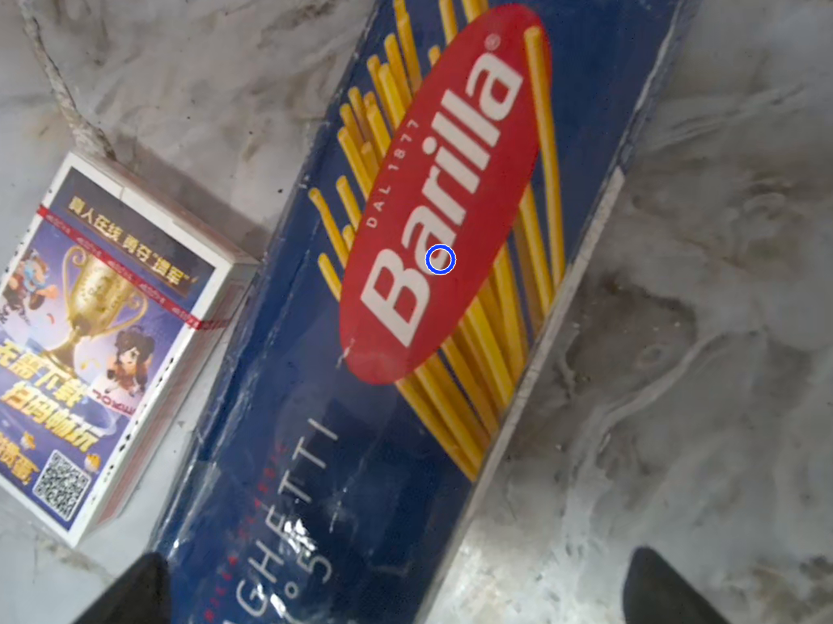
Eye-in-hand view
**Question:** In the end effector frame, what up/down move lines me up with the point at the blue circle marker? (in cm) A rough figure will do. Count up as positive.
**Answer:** +4

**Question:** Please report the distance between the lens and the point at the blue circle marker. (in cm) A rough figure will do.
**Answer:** 12

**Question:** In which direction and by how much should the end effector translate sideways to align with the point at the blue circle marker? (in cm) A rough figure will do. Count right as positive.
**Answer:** +1

